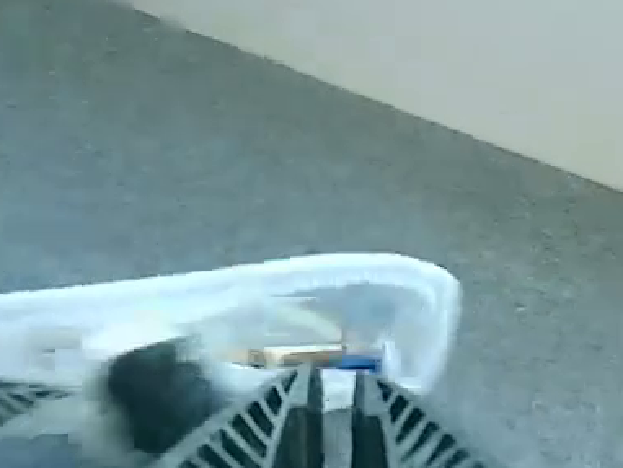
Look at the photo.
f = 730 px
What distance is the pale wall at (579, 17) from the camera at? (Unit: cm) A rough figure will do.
46cm.

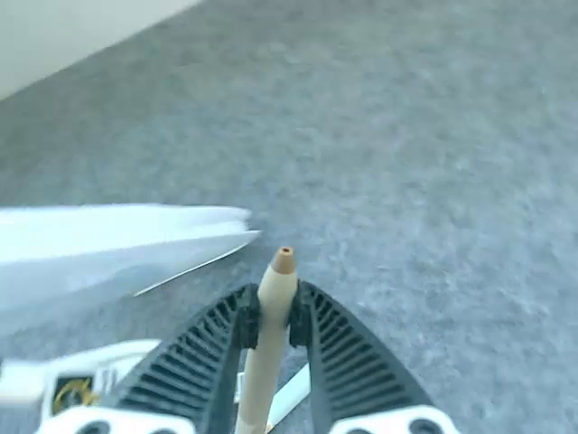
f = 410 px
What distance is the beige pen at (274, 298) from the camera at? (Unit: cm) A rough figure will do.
12cm.

